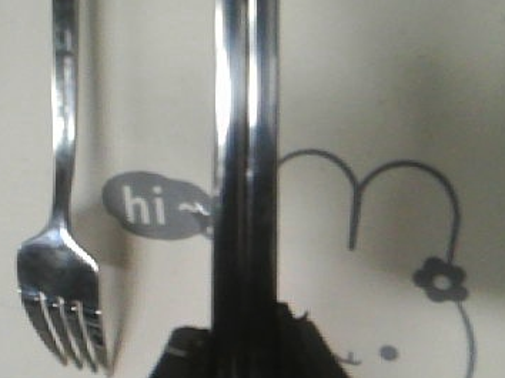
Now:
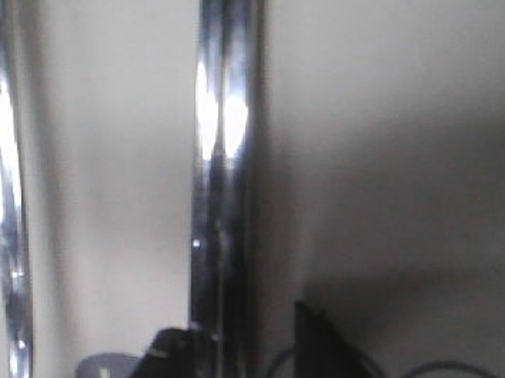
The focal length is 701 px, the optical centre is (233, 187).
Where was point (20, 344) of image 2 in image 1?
[59, 164]
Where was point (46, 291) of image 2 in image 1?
[84, 120]
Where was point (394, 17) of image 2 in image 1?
out of view
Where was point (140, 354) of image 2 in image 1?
[159, 171]
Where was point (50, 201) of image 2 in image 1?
[94, 40]
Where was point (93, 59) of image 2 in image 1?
out of view
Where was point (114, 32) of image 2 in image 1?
out of view
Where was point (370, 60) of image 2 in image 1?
out of view
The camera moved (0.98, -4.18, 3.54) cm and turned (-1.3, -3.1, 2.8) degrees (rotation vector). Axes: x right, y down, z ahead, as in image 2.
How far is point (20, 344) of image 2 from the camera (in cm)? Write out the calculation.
Match in image 1: (59, 164)
Lens distortion: small
With the camera's turn undone = (59, 164) rotated by (1.3, 3.1, -2.8) degrees = (97, 156)
Parallax in y = 156 − 344 = -188 px
Pixels from centre = 156 − 187 = -31 px
Depth = (focal length × move down − pixels from centre × move ahead) ÷ parallax = (701 × (-4.18) − (-31) × 3.54) ÷ (-188) = (-2930.18 − (-109.74)) ÷ (-188) = -2820.44 ÷ (-188) = 15.0 cm
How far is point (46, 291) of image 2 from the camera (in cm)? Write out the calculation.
Match in image 1: (84, 120)
Lens distortion: small
With the camera's turn undone = (84, 120) rotated by (1.3, 3.1, -2.8) degrees = (119, 111)
Parallax in y = 111 − 291 = -180 px
Pixels from centre = 111 − 187 = -76 px
Depth = (focal length × move down − pixels from centre × move ahead) ÷ parallax = (701 × (-4.18) − (-76) × 3.54) ÷ (-180) = (-2930.18 − (-269.04)) ÷ (-180) = -2661.14 ÷ (-180) = 14.8 cm
